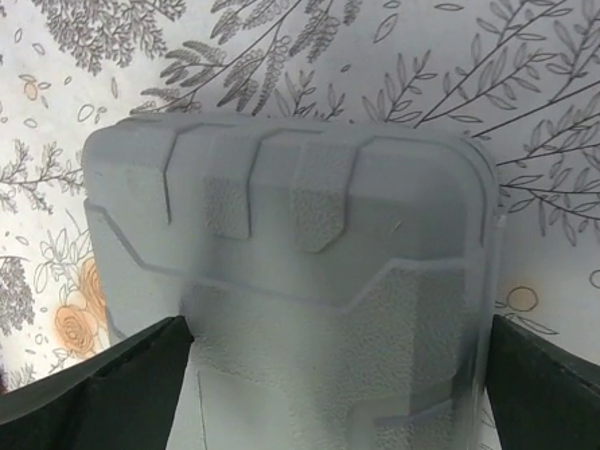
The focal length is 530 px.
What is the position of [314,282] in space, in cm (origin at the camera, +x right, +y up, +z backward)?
(0.3, -1.3, -12.1)

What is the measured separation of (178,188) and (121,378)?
0.162 feet

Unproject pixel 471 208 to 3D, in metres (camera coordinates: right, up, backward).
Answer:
(0.035, 0.003, -0.105)

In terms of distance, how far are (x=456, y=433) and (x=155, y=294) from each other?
9.0 cm

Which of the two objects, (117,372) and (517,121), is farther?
(517,121)

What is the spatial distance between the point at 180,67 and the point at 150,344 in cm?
10.7

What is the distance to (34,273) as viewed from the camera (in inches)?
10.66

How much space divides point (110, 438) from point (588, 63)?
0.446 feet

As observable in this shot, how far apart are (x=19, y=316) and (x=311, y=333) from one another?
225mm

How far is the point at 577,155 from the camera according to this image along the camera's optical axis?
0.133 m

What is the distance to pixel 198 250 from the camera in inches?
5.42

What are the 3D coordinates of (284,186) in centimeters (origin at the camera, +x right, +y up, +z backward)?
(-0.3, 0.8, -11.7)

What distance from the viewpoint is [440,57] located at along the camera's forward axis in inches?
5.67

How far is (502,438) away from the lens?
0.123 metres

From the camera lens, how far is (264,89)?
17.5cm

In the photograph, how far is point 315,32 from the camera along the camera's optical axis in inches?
6.32

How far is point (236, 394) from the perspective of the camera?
0.147 meters

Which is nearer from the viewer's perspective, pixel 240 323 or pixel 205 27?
pixel 240 323

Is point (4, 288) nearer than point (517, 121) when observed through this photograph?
No

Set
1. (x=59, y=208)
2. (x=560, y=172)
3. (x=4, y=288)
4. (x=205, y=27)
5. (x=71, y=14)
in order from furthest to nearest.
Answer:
1. (x=4, y=288)
2. (x=59, y=208)
3. (x=71, y=14)
4. (x=205, y=27)
5. (x=560, y=172)

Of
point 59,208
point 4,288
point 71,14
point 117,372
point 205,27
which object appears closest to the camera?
point 117,372

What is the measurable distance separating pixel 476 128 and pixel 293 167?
0.058 metres

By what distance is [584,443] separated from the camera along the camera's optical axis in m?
0.081
